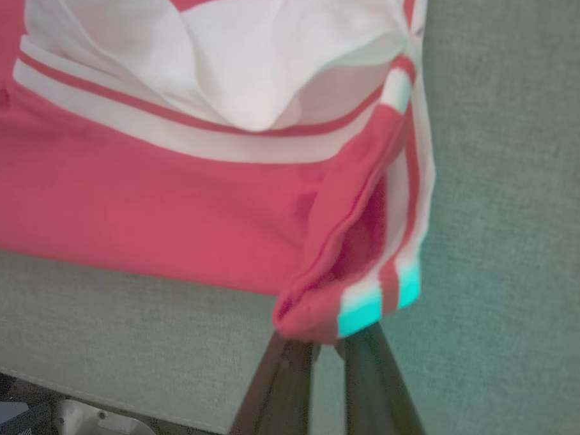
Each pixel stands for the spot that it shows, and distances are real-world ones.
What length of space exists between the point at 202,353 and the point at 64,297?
71 millimetres

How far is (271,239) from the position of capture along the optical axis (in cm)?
10.7

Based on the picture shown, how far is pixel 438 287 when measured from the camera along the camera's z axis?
0.381 ft

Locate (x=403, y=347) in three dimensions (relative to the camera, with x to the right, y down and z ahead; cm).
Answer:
(4.6, 5.3, 12.0)

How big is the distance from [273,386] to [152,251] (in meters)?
0.077

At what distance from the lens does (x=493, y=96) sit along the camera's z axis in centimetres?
11.0

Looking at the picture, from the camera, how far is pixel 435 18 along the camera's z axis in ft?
0.374

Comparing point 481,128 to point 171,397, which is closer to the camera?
point 481,128

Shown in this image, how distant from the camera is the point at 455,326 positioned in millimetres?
115

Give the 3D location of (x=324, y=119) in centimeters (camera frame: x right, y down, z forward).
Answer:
(1.2, -3.3, 10.8)

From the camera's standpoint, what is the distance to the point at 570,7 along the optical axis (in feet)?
0.345

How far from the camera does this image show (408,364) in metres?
0.120

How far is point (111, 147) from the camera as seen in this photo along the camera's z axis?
0.121 metres

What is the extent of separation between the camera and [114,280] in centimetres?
14.7

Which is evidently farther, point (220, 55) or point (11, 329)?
point (11, 329)

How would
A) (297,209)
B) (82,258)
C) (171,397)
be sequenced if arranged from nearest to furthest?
(297,209), (82,258), (171,397)

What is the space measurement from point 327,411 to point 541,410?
0.288 feet

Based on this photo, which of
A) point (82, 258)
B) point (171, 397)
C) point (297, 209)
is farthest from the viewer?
point (171, 397)

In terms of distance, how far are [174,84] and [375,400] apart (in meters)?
0.105

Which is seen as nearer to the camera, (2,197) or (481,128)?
(481,128)

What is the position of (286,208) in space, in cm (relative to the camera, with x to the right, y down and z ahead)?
(-0.1, -0.3, 10.1)

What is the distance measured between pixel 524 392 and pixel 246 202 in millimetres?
130
